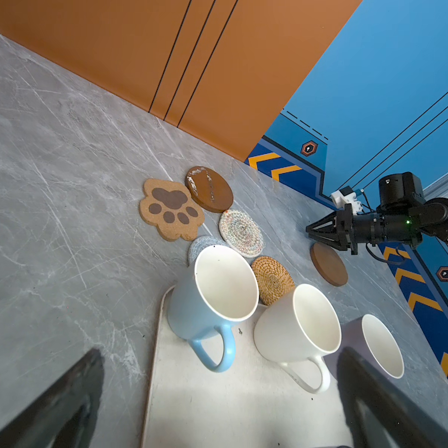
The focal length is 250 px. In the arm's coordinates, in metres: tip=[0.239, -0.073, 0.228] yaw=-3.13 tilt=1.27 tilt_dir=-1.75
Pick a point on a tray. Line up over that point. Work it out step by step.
Tray: at (244, 406)
Going straight down, the gripper lands at: (91, 430)
Offset right in the image ~ 0.170 m
Offset up in the image ~ 0.028 m
Image right, in the arm's axes = (cos(yaw), sin(yaw)) = (cos(-3.13), sin(-3.13)) = (-1.000, -0.012)
Image up, in the arm's axes = (-sin(yaw), cos(yaw)) = (0.012, -1.000)
Move = offset right * image right + offset up * image up = 0.170 * (-1.000, -0.012) + 0.028 * (0.012, -1.000) = (-0.170, -0.030) m
Goal = tip + move = (0.239, -0.073) + (-0.170, -0.030) = (0.069, -0.103) m
Length of the move = sqrt((-0.170)**2 + (-0.030)**2) = 0.173 m
Lined up already (within 0.02 m)? 0.173 >= 0.02, so no
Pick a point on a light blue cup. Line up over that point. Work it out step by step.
Light blue cup: at (194, 318)
Going straight down, the gripper lands at: (91, 430)
Offset right in the image ~ 0.061 m
Offset up in the image ~ 0.084 m
Image right, in the arm's axes = (cos(yaw), sin(yaw)) = (cos(-3.13), sin(-3.13)) = (-1.000, -0.012)
Image up, in the arm's axes = (-sin(yaw), cos(yaw)) = (0.012, -1.000)
Move = offset right * image right + offset up * image up = 0.061 * (-1.000, -0.012) + 0.084 * (0.012, -1.000) = (-0.060, -0.085) m
Goal = tip + move = (0.239, -0.073) + (-0.060, -0.085) = (0.179, -0.158) m
Length of the move = sqrt((-0.060)**2 + (-0.085)**2) = 0.104 m
Lined up already (within 0.02 m)? 0.104 >= 0.02, so no
